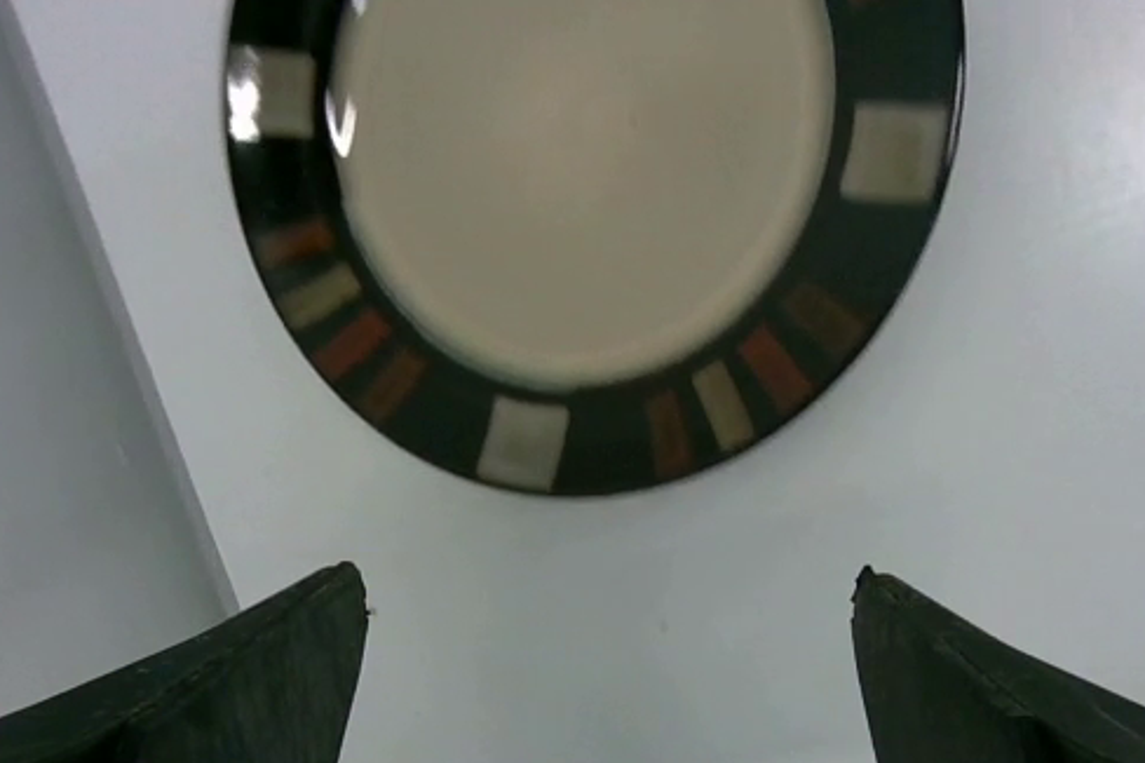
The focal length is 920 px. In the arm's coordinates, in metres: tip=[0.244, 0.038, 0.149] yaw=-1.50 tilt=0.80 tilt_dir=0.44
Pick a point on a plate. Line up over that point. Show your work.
Plate: at (590, 181)
Where the gripper would land: (782, 479)
Offset right in the image ≈ -0.058 m
Offset up in the image ≈ 0.090 m
Image right, in the arm's axes = (cos(yaw), sin(yaw)) = (cos(-1.50), sin(-1.50)) = (0.071, -0.997)
Image up, in the arm's axes = (-sin(yaw), cos(yaw)) = (0.997, 0.071)
Move = offset right × image right + offset up × image up = -0.058 × (0.071, -0.997) + 0.090 × (0.997, 0.071) = (0.086, 0.064) m
New position = tip + move = (0.244, 0.038) + (0.086, 0.064) = (0.330, 0.102) m
Length of the move = √(0.086² + 0.064²) = 0.107 m
Already lined up (within 0.02 m)? 0.107 ≥ 0.02, so no
